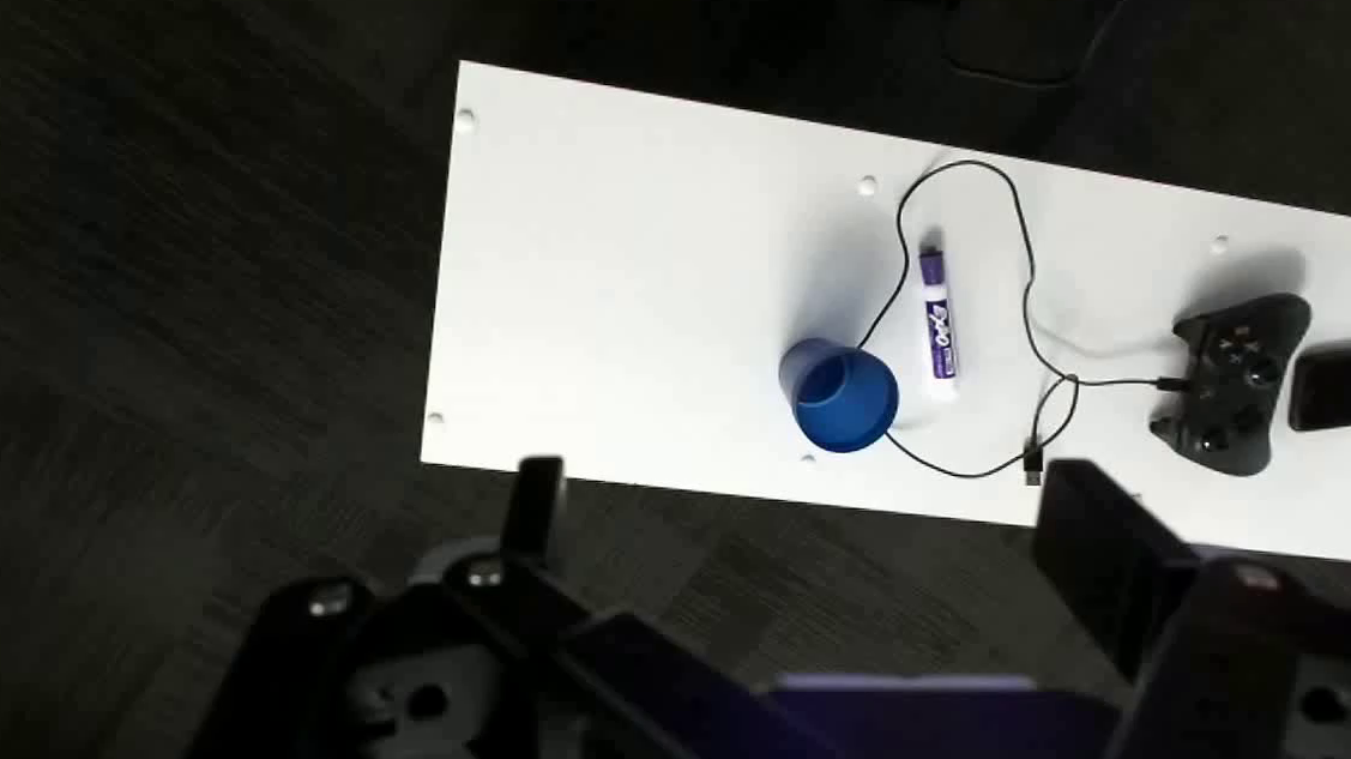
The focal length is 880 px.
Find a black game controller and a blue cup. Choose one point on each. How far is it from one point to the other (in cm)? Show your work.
Black game controller: pixel (1241, 384), depth ≈ 69.5 cm
Blue cup: pixel (852, 416), depth ≈ 63.3 cm
Gap in the image plane ≈ 32.3 cm
Depth gap = 69.5 - 63.3 = 6.2 cm
Total distance = √(gap in the image plane² + depth gap²) = √(32.3² + 6.2²) = 32.9 cm
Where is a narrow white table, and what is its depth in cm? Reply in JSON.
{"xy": [610, 264], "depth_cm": 66.3}
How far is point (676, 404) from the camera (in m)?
0.696
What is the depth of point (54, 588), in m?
1.346
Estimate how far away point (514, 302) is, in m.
0.663
